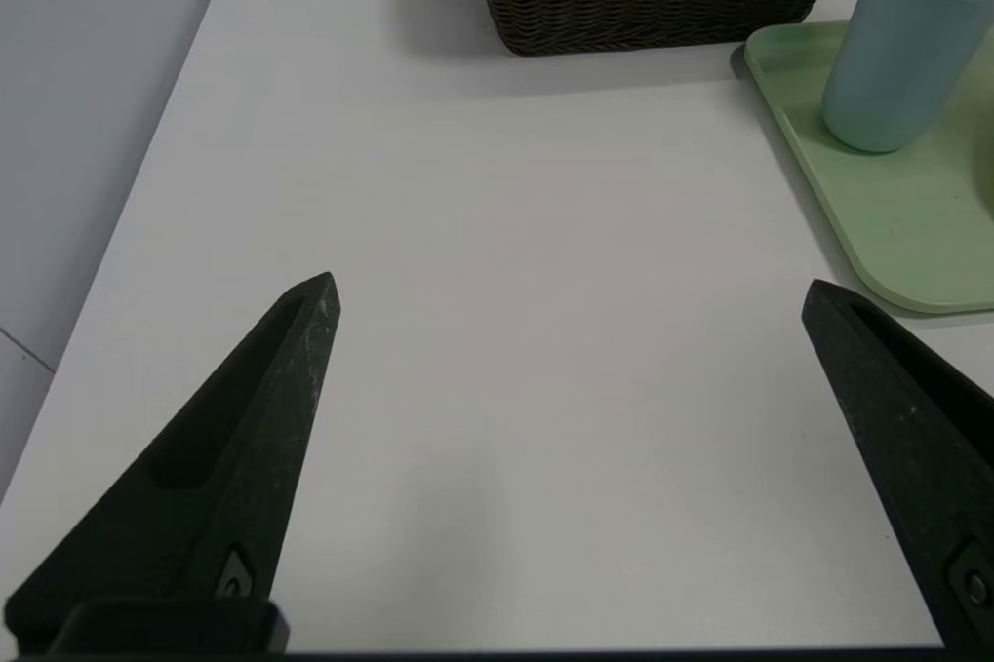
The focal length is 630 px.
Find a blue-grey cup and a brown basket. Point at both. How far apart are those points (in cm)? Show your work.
Blue-grey cup: at (931, 2), depth ≈ 31.6 cm
Brown basket: at (571, 5), depth ≈ 43.8 cm
Difference across the image ≈ 18.4 cm
Depth difference = 43.8 − 31.6 = 12.2 cm
Straight-line distance = √(difference across the image² + depth difference²) = √(18.4² + 12.2²) = 22.1 cm
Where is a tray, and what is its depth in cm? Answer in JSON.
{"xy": [948, 251], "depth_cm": 34.9}
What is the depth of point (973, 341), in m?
0.316
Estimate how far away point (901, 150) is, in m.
0.400
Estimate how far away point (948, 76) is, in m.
0.350
